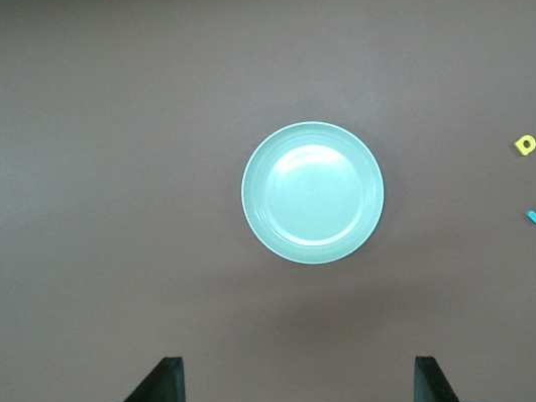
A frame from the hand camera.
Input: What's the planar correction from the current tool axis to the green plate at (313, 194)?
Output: 0.7 centimeters left; 6.0 centimeters up
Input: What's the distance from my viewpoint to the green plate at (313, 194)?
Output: Approx. 55.8 centimeters
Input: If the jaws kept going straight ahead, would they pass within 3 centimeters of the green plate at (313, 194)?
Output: No
